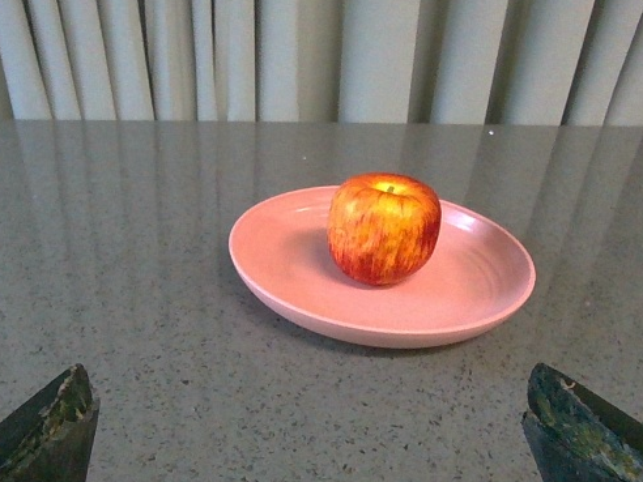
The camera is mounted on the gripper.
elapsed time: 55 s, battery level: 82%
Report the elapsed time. The elapsed time is 55 s.
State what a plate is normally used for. A plate is normally used for holding and serving food.
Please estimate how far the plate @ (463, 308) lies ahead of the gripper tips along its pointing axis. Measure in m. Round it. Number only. 0.18
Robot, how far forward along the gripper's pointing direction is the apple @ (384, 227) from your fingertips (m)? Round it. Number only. 0.19
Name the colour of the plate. Pink
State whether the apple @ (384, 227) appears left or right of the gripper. right
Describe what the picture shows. A red and yellow apple sits on a pink plate on a speckled grey surface, with pale vertical folds or slats behind it and dark gripper tips in the lower corners.
